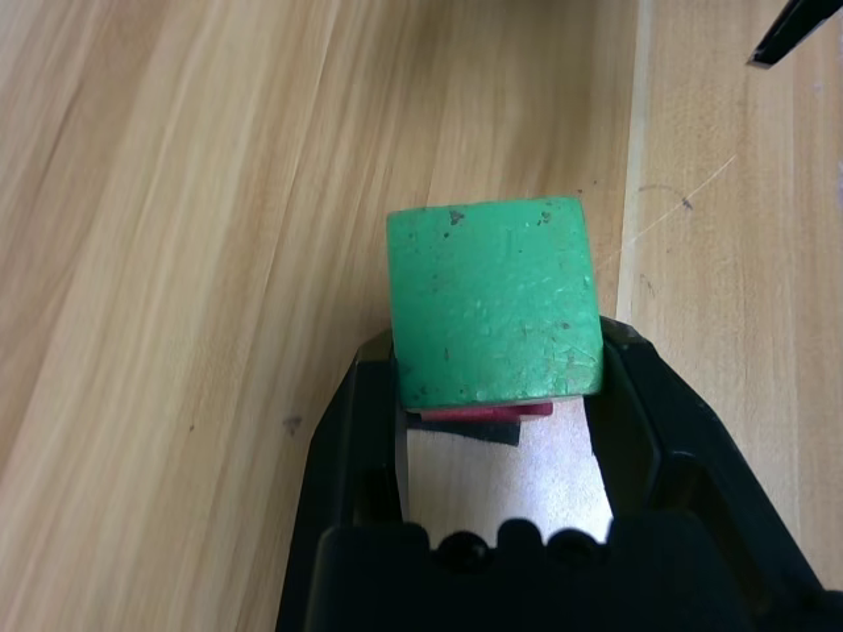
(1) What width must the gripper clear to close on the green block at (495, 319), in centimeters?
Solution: 4.2 cm wide.
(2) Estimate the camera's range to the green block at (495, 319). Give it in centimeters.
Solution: I'd estimate 10.7 cm.
